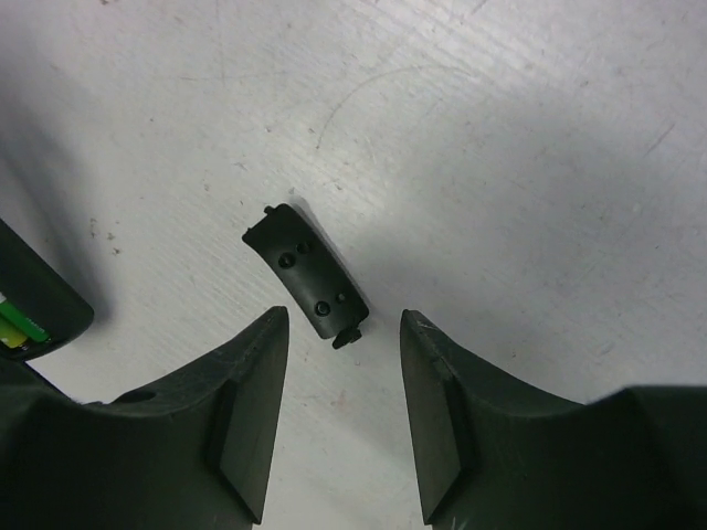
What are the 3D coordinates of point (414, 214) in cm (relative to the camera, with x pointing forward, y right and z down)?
(16.1, 2.3, -1.8)

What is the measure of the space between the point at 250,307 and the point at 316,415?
0.060 meters

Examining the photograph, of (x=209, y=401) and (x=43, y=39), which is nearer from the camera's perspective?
(x=209, y=401)

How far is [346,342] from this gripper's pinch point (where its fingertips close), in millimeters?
32

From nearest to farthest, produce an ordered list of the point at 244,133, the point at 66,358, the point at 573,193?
the point at 573,193 < the point at 244,133 < the point at 66,358

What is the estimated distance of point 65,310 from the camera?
0.200 meters

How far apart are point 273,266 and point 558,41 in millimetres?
121

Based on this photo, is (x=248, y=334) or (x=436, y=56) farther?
(x=436, y=56)

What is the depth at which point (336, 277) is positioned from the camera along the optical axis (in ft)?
0.554

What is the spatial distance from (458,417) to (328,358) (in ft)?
0.404

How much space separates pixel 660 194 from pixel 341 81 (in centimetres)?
11.1

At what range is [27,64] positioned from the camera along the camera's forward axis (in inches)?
7.68

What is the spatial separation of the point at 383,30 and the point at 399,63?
0.012 meters

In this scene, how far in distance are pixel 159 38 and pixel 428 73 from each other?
0.108 meters

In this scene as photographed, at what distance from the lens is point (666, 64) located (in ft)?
0.407

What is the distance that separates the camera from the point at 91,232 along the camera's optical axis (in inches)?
8.42

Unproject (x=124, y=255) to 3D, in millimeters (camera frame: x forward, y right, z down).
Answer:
(211, -111, -4)

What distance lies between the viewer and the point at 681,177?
13.1cm

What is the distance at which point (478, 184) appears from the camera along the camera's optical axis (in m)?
0.150

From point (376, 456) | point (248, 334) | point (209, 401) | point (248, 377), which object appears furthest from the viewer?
point (376, 456)

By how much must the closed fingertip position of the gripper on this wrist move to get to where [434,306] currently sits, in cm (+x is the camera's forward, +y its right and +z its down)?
(2.0, 3.5, -0.2)

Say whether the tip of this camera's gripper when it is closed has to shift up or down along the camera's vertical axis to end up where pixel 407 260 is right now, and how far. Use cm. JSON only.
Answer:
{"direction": "up", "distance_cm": 2.0}

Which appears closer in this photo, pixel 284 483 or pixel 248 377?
pixel 248 377

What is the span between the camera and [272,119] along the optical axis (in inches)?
6.56

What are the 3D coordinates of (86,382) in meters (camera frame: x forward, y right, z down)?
(0.251, -0.154, 0.069)

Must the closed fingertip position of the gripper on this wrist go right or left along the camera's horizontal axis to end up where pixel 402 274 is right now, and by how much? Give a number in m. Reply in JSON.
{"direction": "right", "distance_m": 0.023}

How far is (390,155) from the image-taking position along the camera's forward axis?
157 mm
